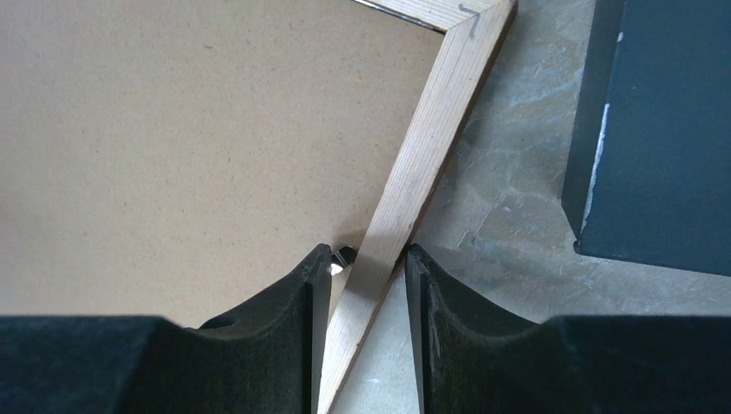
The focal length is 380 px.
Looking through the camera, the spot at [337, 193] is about 6.1 inches away.
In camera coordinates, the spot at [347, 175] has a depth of 6.0 inches.
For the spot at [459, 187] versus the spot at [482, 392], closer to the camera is the spot at [482, 392].
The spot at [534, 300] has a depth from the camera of 5.6 inches.
